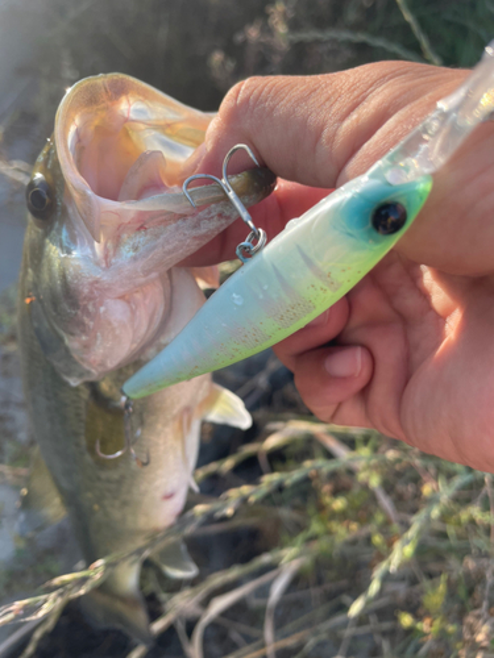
<question>How far away from the viewer does the largemouth bass sit? Measure in millimetres. A rough figure will do.</question>
<answer>220</answer>
